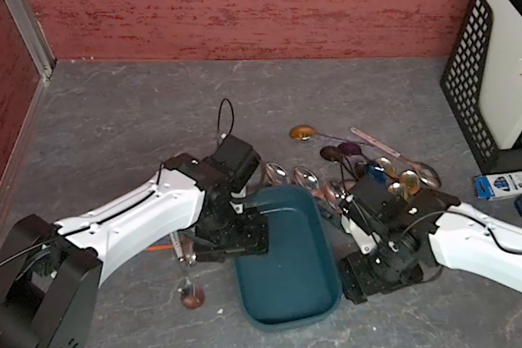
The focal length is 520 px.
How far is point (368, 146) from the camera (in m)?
1.087
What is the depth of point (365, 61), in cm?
124.2
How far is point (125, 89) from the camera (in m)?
1.186
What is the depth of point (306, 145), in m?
1.086
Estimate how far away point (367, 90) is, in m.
1.185
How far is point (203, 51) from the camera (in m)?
1.248
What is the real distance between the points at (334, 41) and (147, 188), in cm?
74.0
